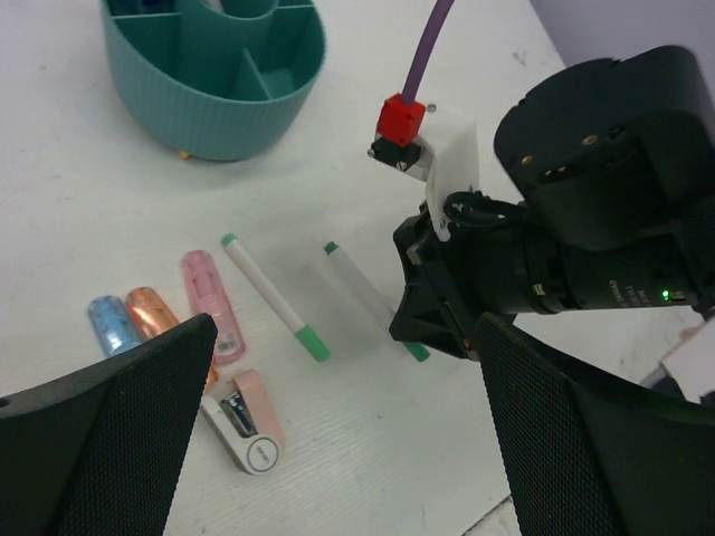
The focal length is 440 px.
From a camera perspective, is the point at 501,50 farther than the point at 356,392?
Yes

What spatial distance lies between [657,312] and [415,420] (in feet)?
1.287

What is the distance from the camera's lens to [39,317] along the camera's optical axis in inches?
10.74

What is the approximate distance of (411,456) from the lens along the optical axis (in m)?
0.352

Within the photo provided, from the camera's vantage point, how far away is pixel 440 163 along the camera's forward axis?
0.222 m

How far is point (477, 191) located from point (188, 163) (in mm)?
233

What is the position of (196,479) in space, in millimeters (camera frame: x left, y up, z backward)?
(110, -136, -282)

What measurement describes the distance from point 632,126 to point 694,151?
2.4cm

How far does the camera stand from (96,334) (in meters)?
0.283

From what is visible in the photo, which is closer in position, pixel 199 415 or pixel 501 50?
pixel 199 415

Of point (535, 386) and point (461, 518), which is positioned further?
point (461, 518)

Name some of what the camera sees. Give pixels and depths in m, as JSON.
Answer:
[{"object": "pink marker", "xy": [209, 300], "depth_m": 0.310}, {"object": "teal organiser", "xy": [223, 111], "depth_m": 0.279}, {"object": "orange marker", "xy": [156, 317], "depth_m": 0.292}, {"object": "blue marker", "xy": [111, 327], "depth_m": 0.278}]

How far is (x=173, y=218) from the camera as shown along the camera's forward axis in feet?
1.079

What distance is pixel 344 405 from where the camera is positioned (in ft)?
1.117

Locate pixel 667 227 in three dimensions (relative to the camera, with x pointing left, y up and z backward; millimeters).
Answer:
(-119, 17, -169)

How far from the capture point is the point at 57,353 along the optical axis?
0.889ft

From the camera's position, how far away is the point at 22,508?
0.222 ft

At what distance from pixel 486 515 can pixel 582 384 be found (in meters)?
0.337
